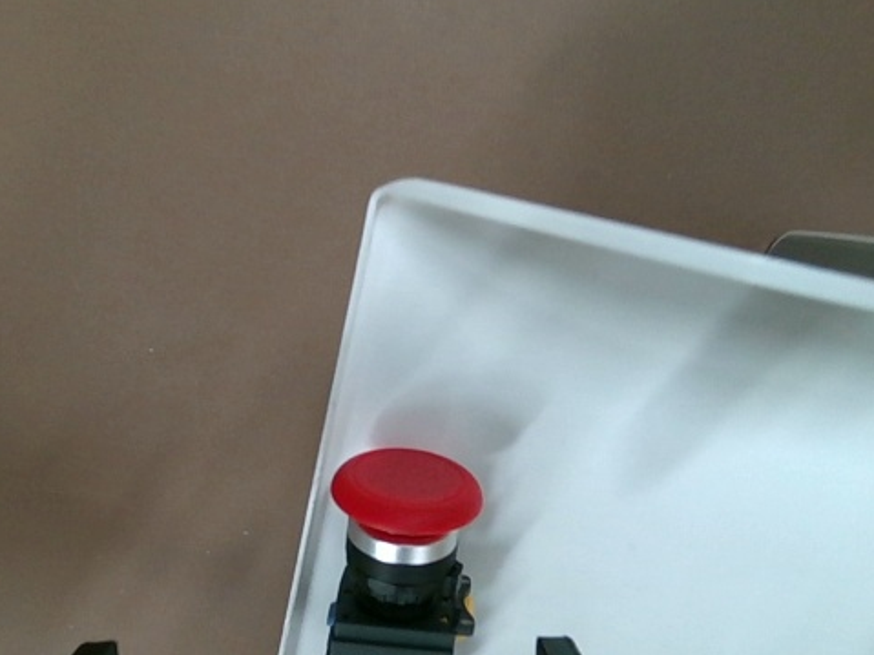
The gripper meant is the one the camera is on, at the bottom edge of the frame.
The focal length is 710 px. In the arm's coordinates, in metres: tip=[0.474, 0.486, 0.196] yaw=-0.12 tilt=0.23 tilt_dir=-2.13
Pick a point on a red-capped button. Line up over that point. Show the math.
Red-capped button: pixel (409, 497)
Spot straight below the gripper: (344, 582)
Gap right in the picture ≈ 0.018 m
Gap up in the picture ≈ 0.027 m
Picture right, in the arm's axes = (cos(yaw), sin(yaw)) = (cos(-0.12), sin(-0.12)) = (0.993, -0.120)
Picture up, in the arm's axes = (-sin(yaw), cos(yaw)) = (0.120, 0.993)
Move = gap right × picture right + gap up × picture up = 0.018 × (0.993, -0.120) + 0.027 × (0.120, 0.993) = (0.021, 0.025) m
New position = tip + move = (0.474, 0.486) + (0.021, 0.025) = (0.495, 0.511) m
Distance to move = √(0.021² + 0.025²) = 0.033 m
Lined up before the move (within 0.02 m)? 0.033 ≥ 0.02, so no
